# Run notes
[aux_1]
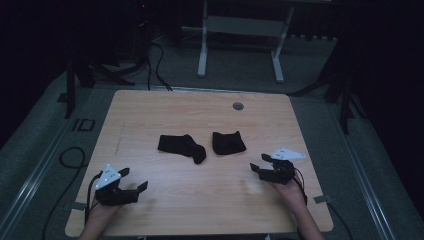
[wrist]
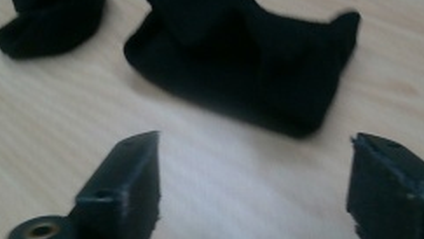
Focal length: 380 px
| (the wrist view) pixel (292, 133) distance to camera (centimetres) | 19 |
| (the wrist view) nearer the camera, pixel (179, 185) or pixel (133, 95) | pixel (179, 185) |
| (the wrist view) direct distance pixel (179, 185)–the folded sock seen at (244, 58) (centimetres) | 7 |
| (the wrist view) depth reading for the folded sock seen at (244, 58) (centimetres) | 20 |
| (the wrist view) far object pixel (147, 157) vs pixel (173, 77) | pixel (173, 77) |
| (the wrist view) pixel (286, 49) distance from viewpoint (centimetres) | 17 |
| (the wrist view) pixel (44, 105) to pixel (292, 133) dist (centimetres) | 13 |
